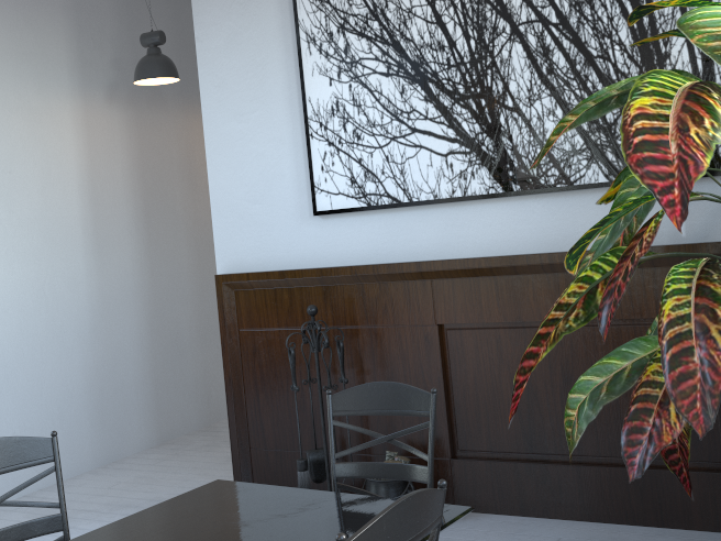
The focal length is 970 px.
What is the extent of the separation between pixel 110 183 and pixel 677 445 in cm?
429

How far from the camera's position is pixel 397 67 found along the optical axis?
4790 mm

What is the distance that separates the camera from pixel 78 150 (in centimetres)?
634

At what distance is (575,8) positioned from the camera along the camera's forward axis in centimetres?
435

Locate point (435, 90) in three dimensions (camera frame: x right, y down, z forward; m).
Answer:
(0.37, -0.87, 4.71)

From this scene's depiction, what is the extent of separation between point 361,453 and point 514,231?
142cm

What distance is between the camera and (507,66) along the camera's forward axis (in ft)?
14.9

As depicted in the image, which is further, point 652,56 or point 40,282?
point 40,282

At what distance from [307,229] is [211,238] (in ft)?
8.40

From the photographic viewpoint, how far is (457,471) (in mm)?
4856

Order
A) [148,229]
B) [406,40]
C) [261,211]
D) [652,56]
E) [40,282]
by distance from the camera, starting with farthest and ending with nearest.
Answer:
[148,229], [40,282], [261,211], [406,40], [652,56]

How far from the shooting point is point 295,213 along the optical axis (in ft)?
17.0

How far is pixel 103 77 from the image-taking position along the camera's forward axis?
21.6 ft

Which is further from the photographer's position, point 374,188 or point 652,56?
point 374,188

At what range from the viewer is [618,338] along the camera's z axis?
4.47 metres

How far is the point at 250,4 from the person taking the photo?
17.1ft

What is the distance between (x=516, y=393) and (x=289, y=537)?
0.98 metres

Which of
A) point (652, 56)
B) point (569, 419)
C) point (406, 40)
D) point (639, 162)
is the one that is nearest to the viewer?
point (639, 162)

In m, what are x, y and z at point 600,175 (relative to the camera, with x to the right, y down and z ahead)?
(1.06, -0.43, 4.38)

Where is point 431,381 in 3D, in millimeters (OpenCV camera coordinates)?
(344, 537, 4872)

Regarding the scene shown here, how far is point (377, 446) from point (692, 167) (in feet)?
9.72

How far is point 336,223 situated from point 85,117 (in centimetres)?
232

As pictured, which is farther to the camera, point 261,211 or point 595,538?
point 261,211
